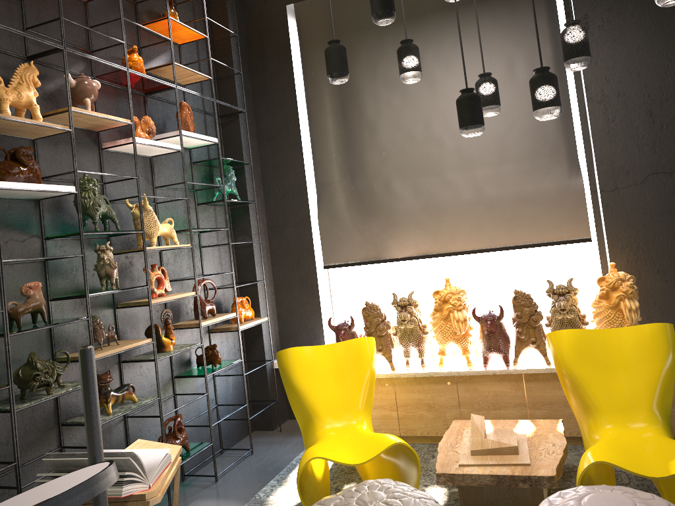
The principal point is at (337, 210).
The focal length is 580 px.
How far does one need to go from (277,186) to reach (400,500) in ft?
10.6

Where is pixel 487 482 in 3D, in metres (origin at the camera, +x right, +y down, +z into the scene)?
(0.73, 1.33, 2.84)

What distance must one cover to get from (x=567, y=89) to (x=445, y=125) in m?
0.95

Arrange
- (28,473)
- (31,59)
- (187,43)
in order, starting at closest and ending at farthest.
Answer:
1. (28,473)
2. (31,59)
3. (187,43)

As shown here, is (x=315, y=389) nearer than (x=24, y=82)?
No

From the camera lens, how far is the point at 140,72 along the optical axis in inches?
152

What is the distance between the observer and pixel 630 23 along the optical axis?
410 centimetres

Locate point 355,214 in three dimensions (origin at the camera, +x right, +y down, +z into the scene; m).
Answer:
(0.16, 0.03, 5.02)

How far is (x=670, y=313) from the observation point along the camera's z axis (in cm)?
399

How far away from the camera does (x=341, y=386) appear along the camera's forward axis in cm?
367

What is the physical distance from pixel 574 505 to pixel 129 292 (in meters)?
2.79

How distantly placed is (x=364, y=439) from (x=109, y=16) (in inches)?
125

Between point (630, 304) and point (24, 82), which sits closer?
point (24, 82)

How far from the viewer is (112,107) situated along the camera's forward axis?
3857 mm

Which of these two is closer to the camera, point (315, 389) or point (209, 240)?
point (315, 389)

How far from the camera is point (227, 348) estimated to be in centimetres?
477

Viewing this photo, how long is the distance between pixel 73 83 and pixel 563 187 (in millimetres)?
3453

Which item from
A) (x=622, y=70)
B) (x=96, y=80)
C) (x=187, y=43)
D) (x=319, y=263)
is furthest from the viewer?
(x=319, y=263)

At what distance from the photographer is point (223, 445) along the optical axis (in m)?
4.54

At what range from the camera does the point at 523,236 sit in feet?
14.9

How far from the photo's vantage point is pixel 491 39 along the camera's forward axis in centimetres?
464

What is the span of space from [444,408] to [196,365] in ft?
6.04

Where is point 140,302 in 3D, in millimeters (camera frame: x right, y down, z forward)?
(-1217, 567, 3593)
